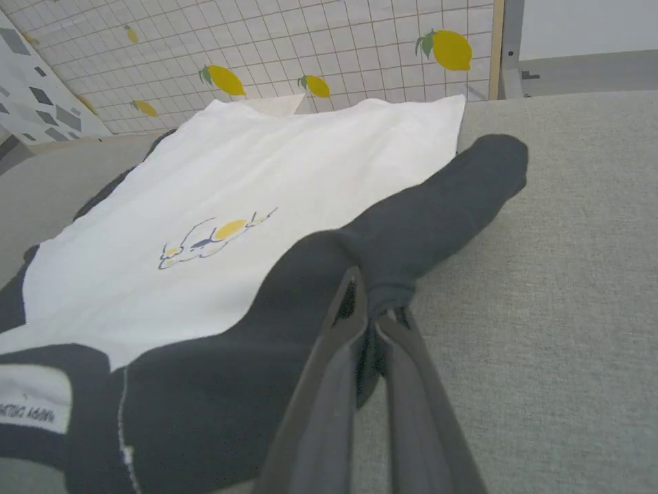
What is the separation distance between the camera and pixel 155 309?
23.1cm

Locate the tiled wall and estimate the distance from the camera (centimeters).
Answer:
[331,42], 76.1 centimeters

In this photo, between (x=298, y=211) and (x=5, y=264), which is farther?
(x=5, y=264)

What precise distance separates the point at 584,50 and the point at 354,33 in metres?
0.577

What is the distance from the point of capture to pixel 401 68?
0.760 metres

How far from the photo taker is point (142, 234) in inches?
11.75

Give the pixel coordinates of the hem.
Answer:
[358, 108]

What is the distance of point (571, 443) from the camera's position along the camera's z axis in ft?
0.449

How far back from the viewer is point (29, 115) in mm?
1271

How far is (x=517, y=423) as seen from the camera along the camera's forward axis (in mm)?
147

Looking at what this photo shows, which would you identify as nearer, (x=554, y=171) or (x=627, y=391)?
(x=627, y=391)

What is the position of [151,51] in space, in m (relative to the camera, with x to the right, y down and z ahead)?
(-0.469, -0.518, 0.918)

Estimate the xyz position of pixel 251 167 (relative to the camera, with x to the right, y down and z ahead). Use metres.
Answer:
(-0.069, -0.072, 0.311)

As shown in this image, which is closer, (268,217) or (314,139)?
(268,217)

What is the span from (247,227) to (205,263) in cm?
3.9

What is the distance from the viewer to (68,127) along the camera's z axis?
4.175 ft

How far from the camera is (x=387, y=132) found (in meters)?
0.282

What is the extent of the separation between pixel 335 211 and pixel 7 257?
0.368 meters

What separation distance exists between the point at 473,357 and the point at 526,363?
26 millimetres
